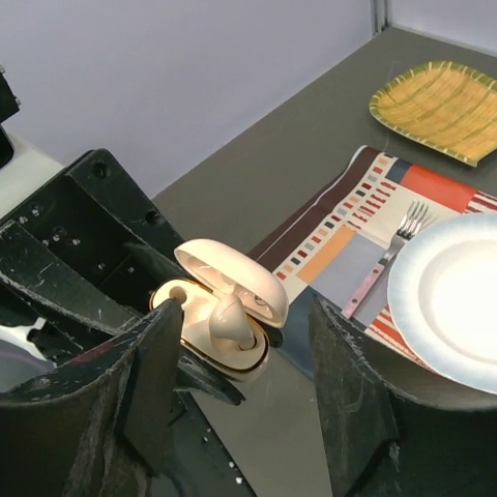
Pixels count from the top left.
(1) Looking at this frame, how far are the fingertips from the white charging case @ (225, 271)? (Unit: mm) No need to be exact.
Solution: Approx. 15 millimeters.
